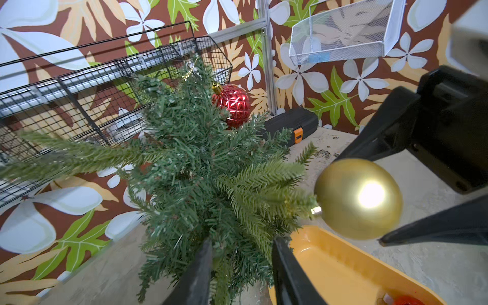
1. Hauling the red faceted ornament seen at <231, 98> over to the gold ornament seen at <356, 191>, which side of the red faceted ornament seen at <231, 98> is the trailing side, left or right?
Left
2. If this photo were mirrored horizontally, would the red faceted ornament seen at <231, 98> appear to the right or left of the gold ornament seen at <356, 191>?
Right
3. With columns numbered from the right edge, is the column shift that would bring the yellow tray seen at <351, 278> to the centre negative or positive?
Positive
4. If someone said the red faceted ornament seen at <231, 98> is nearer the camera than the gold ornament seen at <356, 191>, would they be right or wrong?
Wrong
